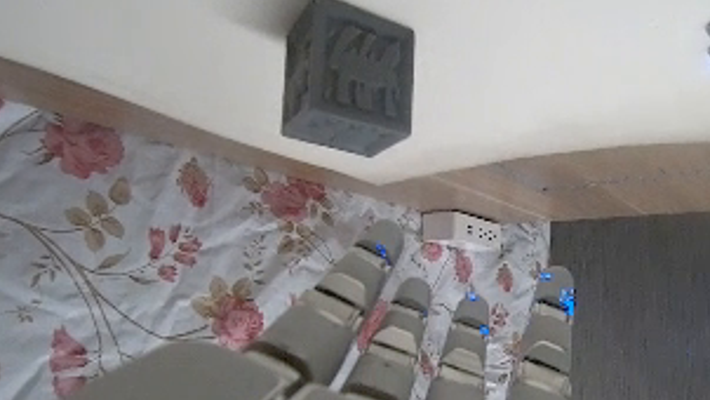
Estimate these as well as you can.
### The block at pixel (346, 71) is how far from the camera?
The camera is separated from the block at pixel (346, 71) by 27.4 centimetres.

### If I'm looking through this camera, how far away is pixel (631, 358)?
The distance from the camera to pixel (631, 358) comes out to 173.3 centimetres.

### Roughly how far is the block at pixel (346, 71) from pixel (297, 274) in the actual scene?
The straight-line distance between the block at pixel (346, 71) and pixel (297, 274) is 44.4 centimetres.

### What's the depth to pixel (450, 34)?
Pixel (450, 34) lies at roughly 29.1 centimetres from the camera.

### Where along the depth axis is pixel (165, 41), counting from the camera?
The depth of pixel (165, 41) is 34.9 centimetres.

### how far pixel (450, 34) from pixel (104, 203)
Between pixel (450, 34) and pixel (104, 203), the distance is 41.6 centimetres.

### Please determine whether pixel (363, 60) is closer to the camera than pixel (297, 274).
Yes.

